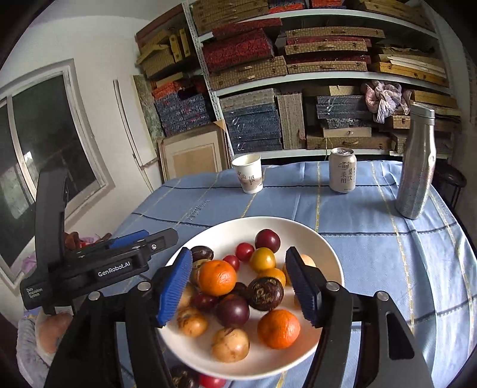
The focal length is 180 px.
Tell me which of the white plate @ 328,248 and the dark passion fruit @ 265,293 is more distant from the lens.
white plate
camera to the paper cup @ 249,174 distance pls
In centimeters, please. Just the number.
43.3
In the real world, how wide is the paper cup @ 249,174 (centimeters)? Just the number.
6.1
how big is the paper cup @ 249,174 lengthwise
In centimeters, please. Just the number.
10.3
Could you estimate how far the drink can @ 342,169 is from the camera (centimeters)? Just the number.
33.6
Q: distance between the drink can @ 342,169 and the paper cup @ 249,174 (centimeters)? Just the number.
21.4
